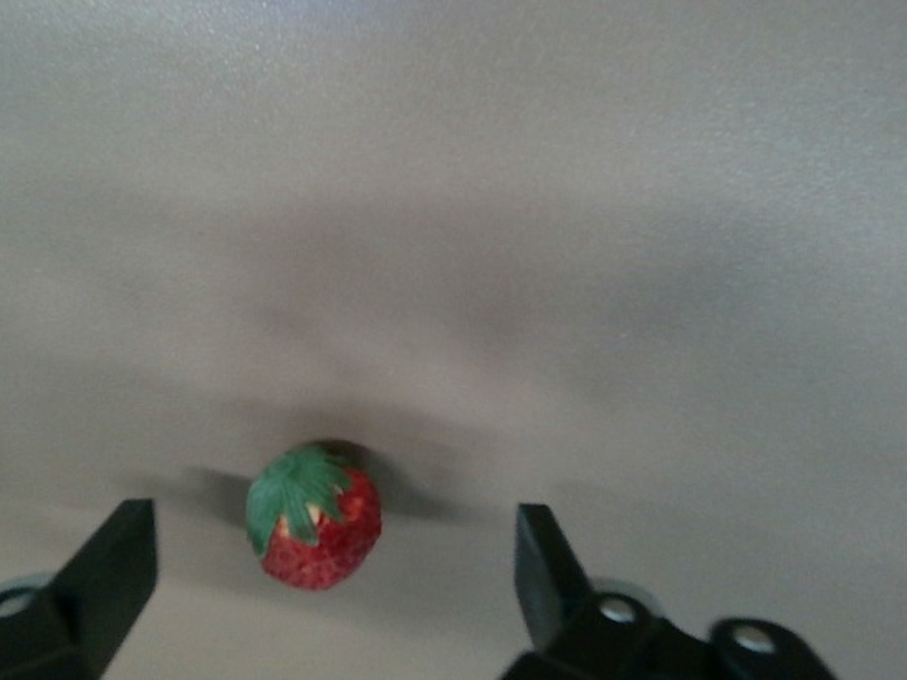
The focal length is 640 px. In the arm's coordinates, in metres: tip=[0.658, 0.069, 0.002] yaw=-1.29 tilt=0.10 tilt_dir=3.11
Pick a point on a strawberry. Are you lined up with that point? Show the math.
Strawberry: pixel (311, 502)
Going straight down, the gripper lands at: (342, 518)
Error right in the picture: about -0.005 m
Error up in the picture: about 0.014 m
Picture right, in the arm's axes = (cos(yaw), sin(yaw)) = (cos(-1.29), sin(-1.29)) = (0.277, -0.961)
Picture up, in the arm's axes = (-sin(yaw), cos(yaw)) = (0.961, 0.277)
Move = error right * picture right + error up * picture up = -0.005 * (0.277, -0.961) + 0.014 * (0.961, 0.277) = (0.012, 0.009) m
Target = tip + move = (0.658, 0.069) + (0.012, 0.009) = (0.670, 0.078) m
Distance to move = sqrt(0.012^2 + 0.009^2) = 0.015 m
Lined up (within 0.02 m)? 0.015 < 0.02, so yes
